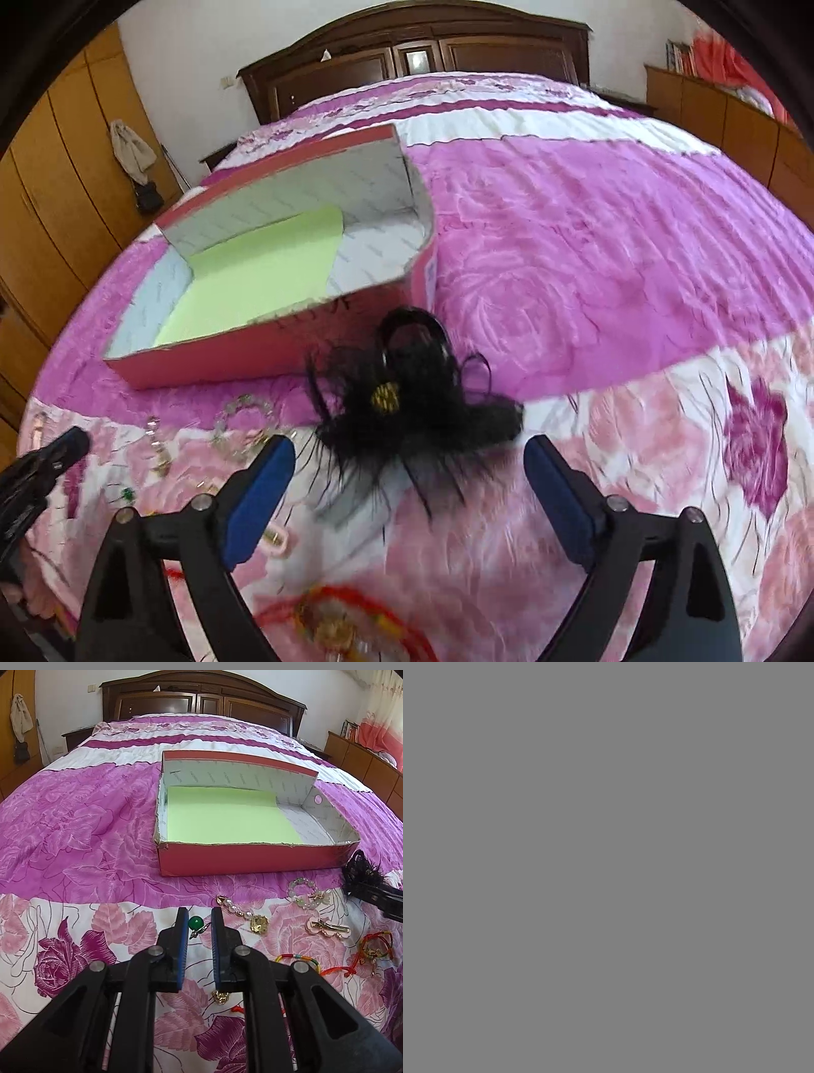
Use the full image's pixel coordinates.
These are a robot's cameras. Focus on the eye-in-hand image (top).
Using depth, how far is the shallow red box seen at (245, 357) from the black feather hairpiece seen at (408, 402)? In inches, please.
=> 3.9 inches
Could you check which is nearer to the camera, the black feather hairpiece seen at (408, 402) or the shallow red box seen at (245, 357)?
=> the black feather hairpiece
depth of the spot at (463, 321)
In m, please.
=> 0.166 meters
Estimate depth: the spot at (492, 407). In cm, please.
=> 12.0 centimeters
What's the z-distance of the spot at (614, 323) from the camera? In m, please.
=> 0.145 meters
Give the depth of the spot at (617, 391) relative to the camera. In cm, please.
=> 12.5 centimeters
